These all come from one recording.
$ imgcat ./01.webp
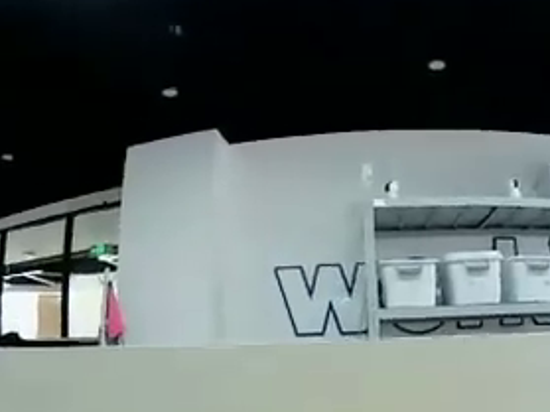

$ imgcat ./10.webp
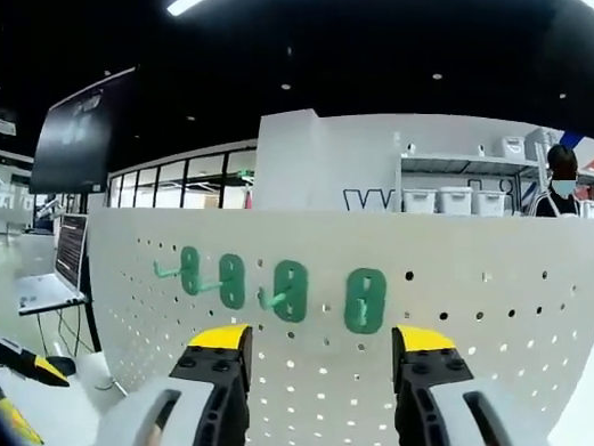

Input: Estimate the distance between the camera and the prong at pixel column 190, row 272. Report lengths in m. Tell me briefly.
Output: I'd say 0.20 m.
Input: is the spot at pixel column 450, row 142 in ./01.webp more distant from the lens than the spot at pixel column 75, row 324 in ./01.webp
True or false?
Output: false
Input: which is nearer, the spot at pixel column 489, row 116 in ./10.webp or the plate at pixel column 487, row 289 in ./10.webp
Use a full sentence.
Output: The plate at pixel column 487, row 289 in ./10.webp is the nearer one.
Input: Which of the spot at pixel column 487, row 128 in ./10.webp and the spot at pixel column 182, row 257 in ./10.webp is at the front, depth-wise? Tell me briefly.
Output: Looks like the spot at pixel column 182, row 257 in ./10.webp.
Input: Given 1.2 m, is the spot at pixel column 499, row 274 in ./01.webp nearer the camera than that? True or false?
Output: false
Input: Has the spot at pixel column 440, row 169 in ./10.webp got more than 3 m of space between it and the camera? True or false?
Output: false
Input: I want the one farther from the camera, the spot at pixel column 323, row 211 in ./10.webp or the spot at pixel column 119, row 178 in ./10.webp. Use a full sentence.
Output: I'd go with the spot at pixel column 119, row 178 in ./10.webp.
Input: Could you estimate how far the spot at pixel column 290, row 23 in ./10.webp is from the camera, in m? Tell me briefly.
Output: Somewhere near 1.63 m.
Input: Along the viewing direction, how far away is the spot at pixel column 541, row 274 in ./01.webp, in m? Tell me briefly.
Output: It's about 1.81 m away.
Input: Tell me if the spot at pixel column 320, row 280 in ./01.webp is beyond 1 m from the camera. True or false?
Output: true
